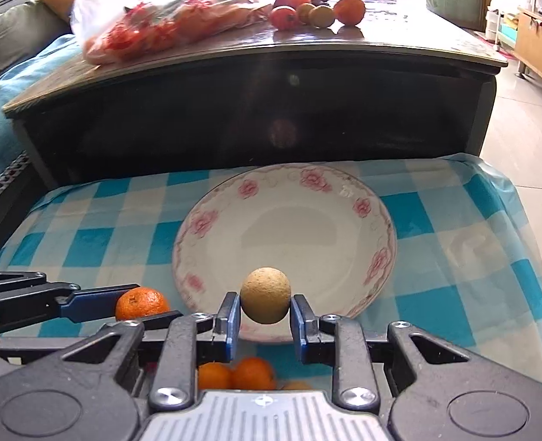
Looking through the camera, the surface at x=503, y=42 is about 139.2 cm away.
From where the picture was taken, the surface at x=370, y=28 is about 28.1 cm away.
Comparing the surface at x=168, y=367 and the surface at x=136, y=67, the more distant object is the surface at x=136, y=67.
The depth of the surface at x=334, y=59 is 26.1 cm.
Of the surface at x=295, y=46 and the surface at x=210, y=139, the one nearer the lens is the surface at x=295, y=46.
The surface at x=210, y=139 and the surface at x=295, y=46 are 14.0 cm apart.
